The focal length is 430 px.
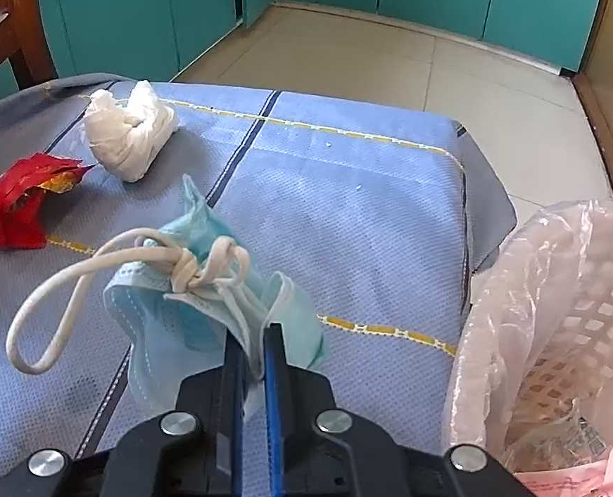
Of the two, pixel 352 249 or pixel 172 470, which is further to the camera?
pixel 352 249

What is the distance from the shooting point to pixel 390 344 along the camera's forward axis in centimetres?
20.5

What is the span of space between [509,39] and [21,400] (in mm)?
1771

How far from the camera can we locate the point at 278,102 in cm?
34.0

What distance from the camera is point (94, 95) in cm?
24.4

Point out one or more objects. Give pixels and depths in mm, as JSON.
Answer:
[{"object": "red wrapper", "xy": [20, 205], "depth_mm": 219}, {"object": "blue cloth", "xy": [368, 223], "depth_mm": 256}, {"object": "blue face mask", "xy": [185, 313], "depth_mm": 113}, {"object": "white wad", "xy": [128, 127], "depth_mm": 252}]

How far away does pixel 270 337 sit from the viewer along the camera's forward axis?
0.11 meters

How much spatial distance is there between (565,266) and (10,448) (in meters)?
0.28

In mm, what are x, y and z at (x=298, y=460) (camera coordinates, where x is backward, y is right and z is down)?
(-72, -1, 39)

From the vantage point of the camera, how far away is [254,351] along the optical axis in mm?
110

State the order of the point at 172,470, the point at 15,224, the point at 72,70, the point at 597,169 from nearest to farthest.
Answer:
the point at 172,470, the point at 15,224, the point at 72,70, the point at 597,169

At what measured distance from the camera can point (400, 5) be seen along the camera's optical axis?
144.2cm

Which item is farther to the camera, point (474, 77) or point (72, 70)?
point (474, 77)

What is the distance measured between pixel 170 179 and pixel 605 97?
1485 millimetres

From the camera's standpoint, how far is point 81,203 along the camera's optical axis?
0.26 meters

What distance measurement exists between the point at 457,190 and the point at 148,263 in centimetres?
22.9

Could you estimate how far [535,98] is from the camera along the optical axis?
50.57 inches

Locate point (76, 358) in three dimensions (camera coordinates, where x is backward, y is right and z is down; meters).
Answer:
(-0.192, -0.115, 0.057)
